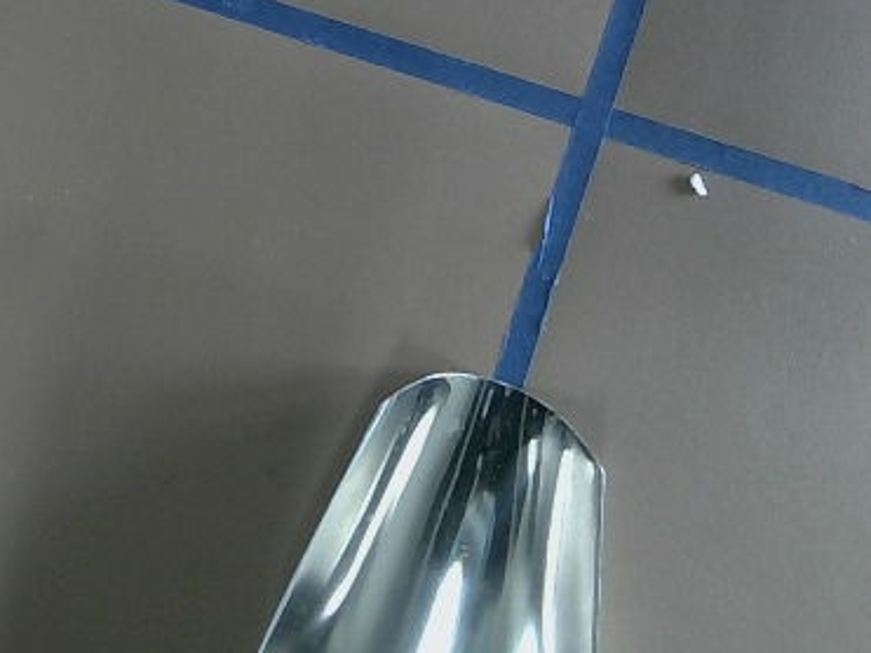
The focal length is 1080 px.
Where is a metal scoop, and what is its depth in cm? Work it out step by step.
Location: (437, 611)
Edge pixels: (304, 558), (597, 570)
Size in the image = sqrt((597 - 304)^2 + (570 - 558)^2) = 293 px
Actual size: about 8.9 cm
Distance = focal length * actual size / size in the image = 1080 * 8.9 / 293 = 32.8 cm
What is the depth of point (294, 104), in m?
0.348
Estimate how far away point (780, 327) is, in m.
0.344
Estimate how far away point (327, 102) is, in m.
0.348
